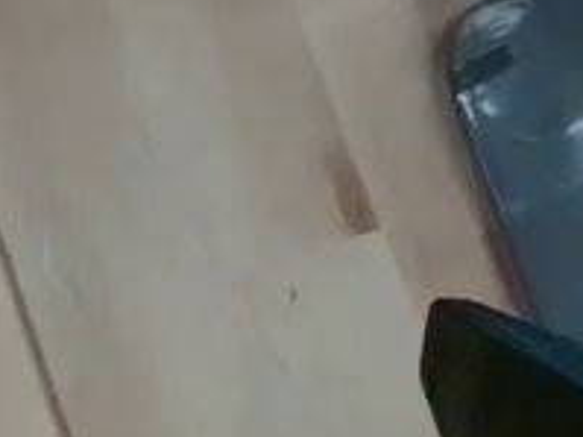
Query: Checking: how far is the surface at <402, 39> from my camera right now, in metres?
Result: From the lens, the surface at <402, 39> is about 0.245 metres away.
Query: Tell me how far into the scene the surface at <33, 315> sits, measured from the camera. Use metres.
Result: The distance between the lens and the surface at <33, 315> is 0.186 metres.
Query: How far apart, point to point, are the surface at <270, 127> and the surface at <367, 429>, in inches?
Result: The vector from the surface at <270, 127> to the surface at <367, 429> has a length of 2.7 inches.
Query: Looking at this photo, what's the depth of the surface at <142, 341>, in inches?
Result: The surface at <142, 341> appears at a camera distance of 7.7 inches.
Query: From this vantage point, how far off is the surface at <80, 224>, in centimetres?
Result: Along the camera's viewing axis, the surface at <80, 224> is 19.5 centimetres out.
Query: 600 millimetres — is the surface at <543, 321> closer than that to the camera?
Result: Yes.
